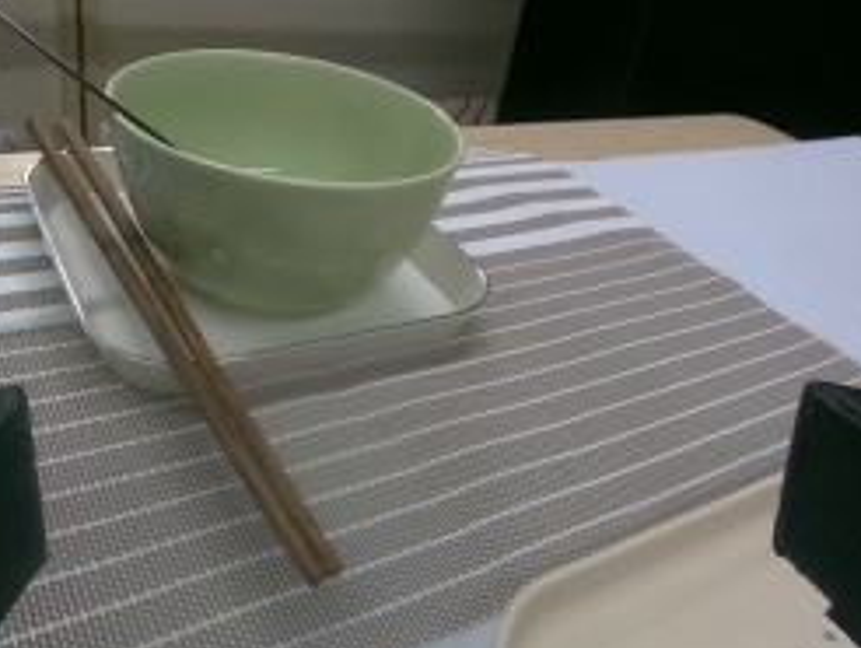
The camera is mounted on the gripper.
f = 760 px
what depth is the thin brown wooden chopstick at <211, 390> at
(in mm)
220
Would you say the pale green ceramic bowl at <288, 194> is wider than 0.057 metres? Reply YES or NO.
YES
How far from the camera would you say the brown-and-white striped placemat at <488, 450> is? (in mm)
242
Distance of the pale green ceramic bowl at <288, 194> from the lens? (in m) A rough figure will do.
0.22
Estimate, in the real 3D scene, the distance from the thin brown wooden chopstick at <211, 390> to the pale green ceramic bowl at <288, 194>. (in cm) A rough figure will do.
6
